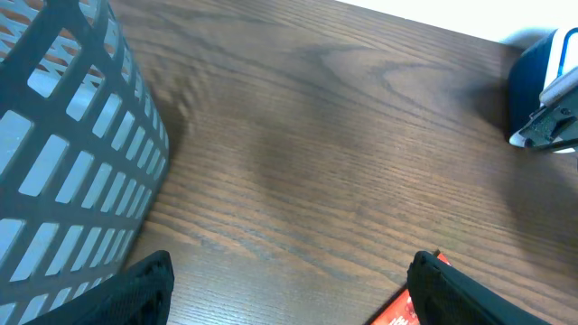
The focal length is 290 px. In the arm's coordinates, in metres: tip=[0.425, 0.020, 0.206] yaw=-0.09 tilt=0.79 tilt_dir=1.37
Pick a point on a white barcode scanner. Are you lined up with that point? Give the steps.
White barcode scanner: at (536, 76)
Where the gripper would land if it went straight down: (266, 262)
Error right in the picture ≈ 0.292 m
Error up in the picture ≈ 0.199 m
Picture right, in the arm's axes = (cos(yaw), sin(yaw)) = (cos(-0.09), sin(-0.09)) = (0.996, -0.090)
Picture up, in the arm's axes = (-sin(yaw), cos(yaw)) = (0.090, 0.996)
Move = error right × picture right + error up × picture up = 0.292 × (0.996, -0.090) + 0.199 × (0.090, 0.996) = (0.309, 0.172) m
New position = tip + move = (0.425, 0.020) + (0.309, 0.172) = (0.734, 0.192) m
Length of the move = √(0.309² + 0.172²) = 0.354 m
Lined up (within 0.02 m)? 0.354 ≥ 0.02, so no
